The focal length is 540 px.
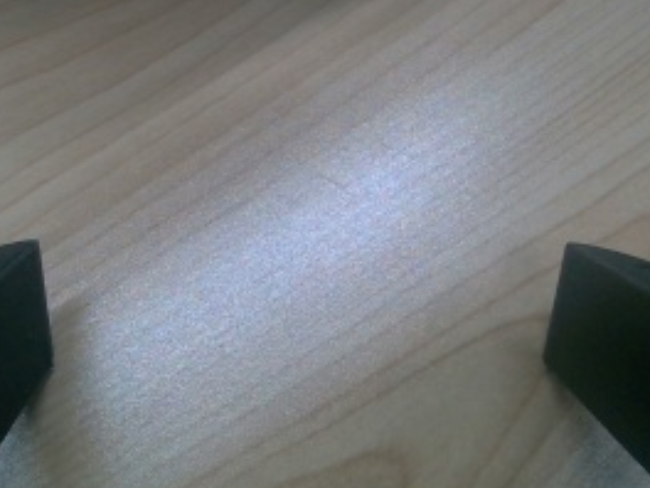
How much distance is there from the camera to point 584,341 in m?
0.095

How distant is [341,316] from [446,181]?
0.052m

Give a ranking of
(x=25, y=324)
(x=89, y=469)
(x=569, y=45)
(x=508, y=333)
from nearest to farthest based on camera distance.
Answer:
(x=25, y=324) → (x=89, y=469) → (x=508, y=333) → (x=569, y=45)

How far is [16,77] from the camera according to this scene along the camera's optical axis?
158 millimetres

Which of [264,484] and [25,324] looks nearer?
[25,324]

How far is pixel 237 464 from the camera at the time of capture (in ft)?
0.382

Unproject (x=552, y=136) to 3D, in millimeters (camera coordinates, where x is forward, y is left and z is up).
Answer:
(168, -66, 32)

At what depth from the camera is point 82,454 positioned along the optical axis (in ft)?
0.352

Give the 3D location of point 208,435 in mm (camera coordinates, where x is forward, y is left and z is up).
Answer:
(118, 26, -43)

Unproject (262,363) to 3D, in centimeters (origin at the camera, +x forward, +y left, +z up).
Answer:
(12.7, 1.5, -2.8)

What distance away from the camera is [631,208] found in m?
0.159

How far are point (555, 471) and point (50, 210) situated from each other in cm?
13.8

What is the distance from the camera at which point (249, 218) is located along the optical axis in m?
0.145

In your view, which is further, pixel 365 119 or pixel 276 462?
pixel 365 119

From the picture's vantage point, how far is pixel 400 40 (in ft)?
0.590

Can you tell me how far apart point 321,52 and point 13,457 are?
0.142 m

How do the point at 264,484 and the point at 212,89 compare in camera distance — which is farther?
the point at 212,89

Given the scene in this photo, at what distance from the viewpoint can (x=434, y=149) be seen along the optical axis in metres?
0.161

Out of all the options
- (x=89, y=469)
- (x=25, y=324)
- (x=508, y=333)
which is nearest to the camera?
(x=25, y=324)

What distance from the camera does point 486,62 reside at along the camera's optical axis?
0.179 m

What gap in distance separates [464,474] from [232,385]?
5.4 cm

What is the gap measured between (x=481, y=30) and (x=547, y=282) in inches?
3.57

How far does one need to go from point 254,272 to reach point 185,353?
0.027 meters
